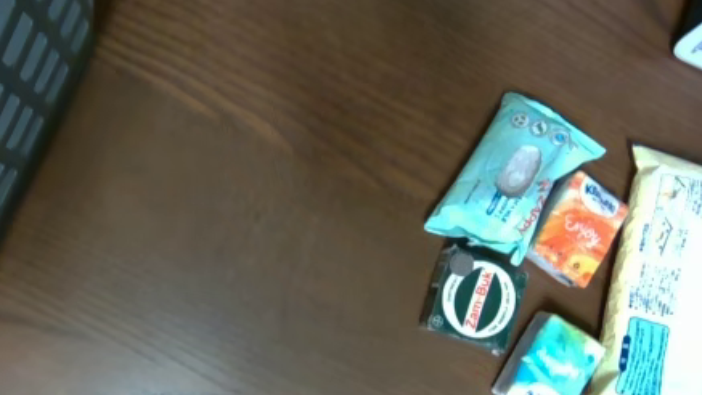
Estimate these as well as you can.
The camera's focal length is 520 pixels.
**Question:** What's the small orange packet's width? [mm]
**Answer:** Close to 52 mm.

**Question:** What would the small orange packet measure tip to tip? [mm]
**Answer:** Around 74 mm, longest side.

